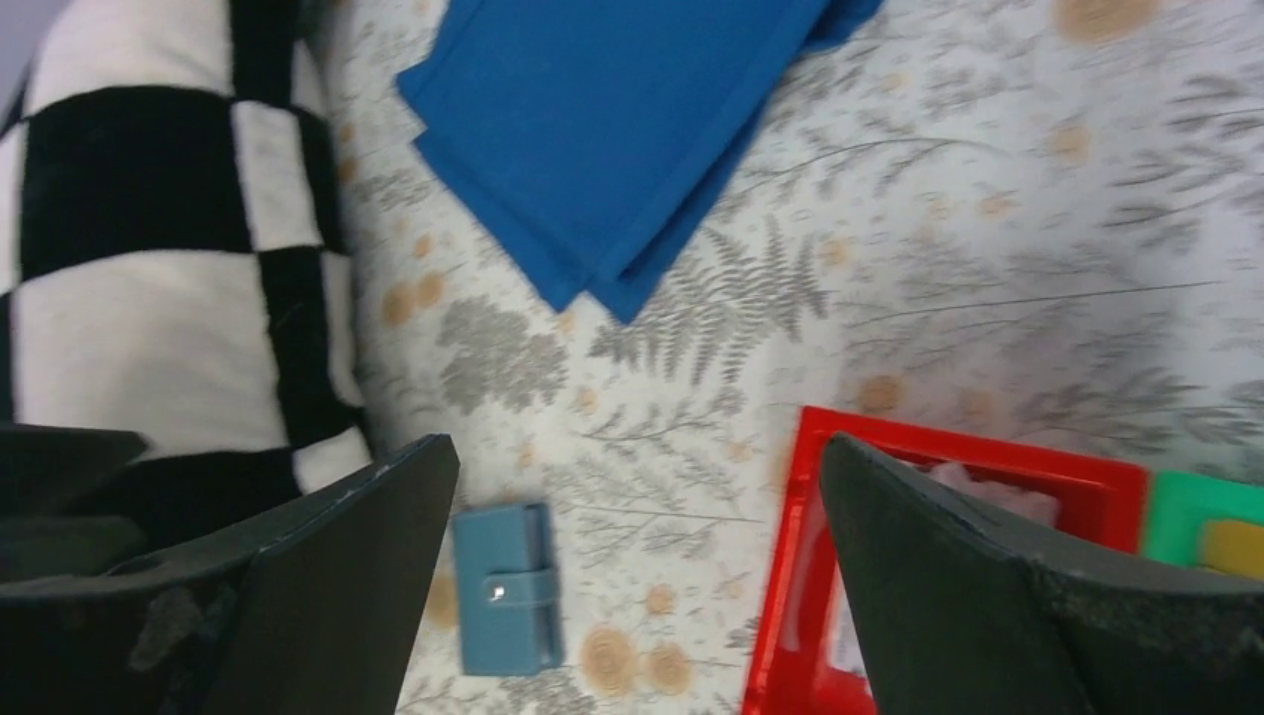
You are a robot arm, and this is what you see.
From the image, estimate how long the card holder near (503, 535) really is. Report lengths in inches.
Around 4.0 inches, longest side.
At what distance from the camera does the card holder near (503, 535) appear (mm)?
Looks like 412 millimetres.
